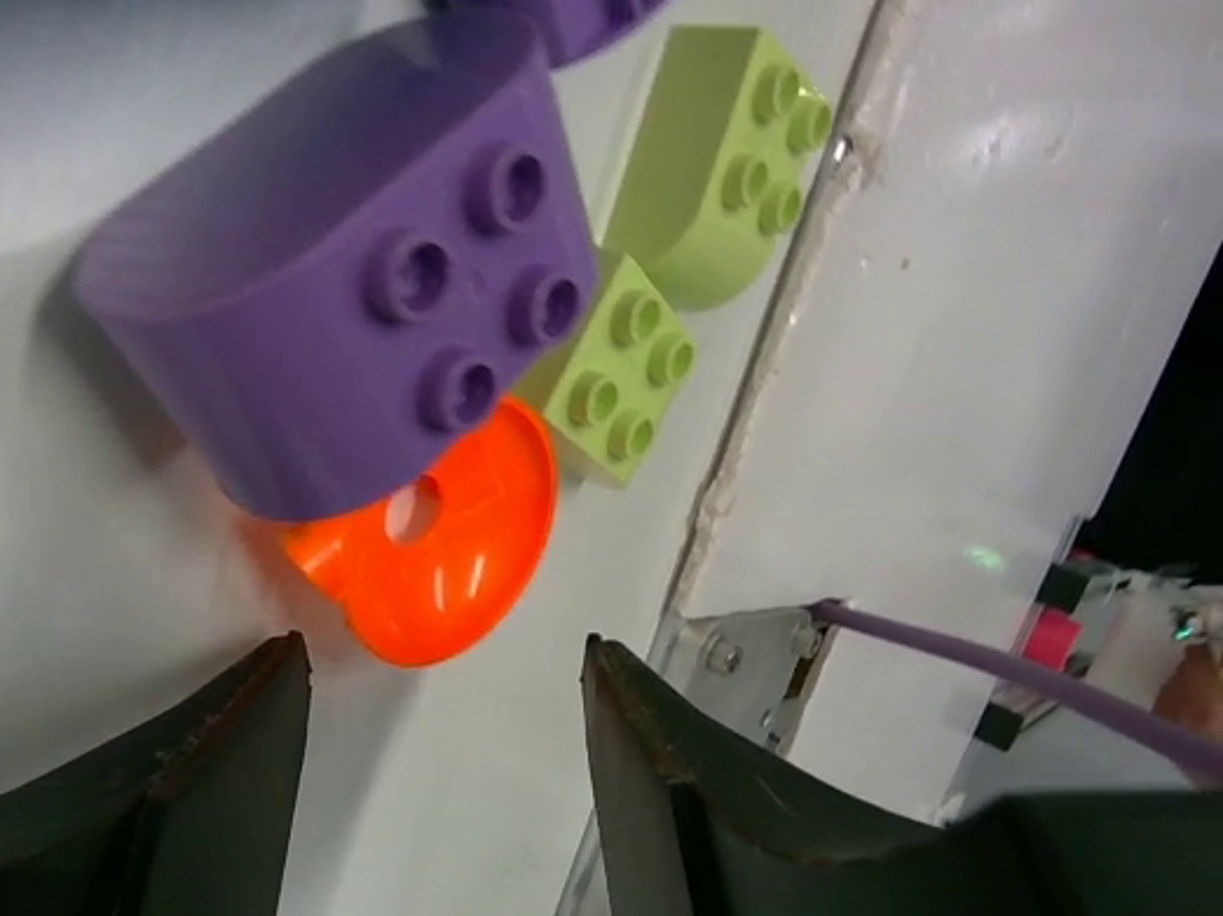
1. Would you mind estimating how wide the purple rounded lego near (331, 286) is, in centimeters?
Best guess: 5.5 centimeters.
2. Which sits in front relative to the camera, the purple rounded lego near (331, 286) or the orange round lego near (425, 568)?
Should be the purple rounded lego.
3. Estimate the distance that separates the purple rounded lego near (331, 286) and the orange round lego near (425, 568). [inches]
Close to 2.7 inches.
